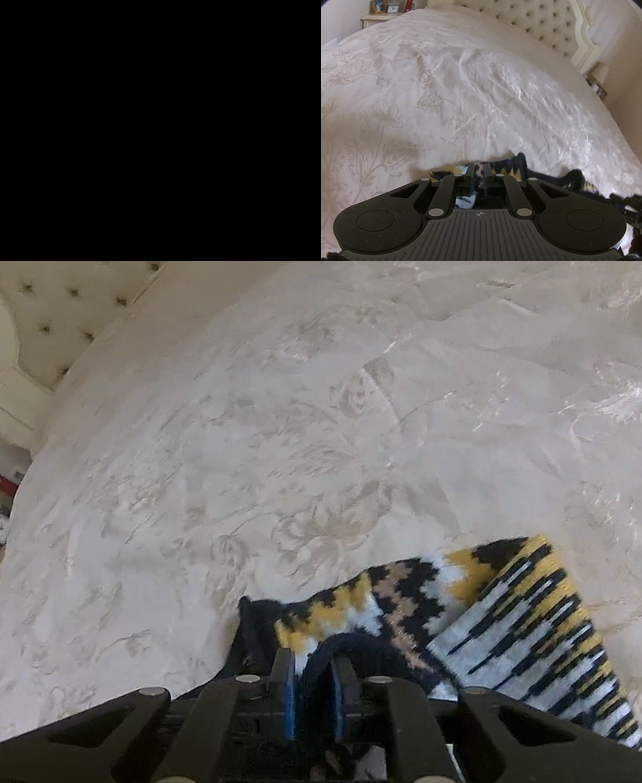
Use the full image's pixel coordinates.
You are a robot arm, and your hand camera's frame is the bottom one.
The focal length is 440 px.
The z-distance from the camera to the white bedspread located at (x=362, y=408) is 12.0in.
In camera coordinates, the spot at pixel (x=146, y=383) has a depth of 29.9in.
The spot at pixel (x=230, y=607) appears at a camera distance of 11.4in.
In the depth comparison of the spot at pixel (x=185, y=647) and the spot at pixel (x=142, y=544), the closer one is the spot at pixel (x=185, y=647).
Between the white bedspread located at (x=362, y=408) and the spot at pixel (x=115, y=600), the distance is 12.0in.
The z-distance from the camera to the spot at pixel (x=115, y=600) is 16.0in.
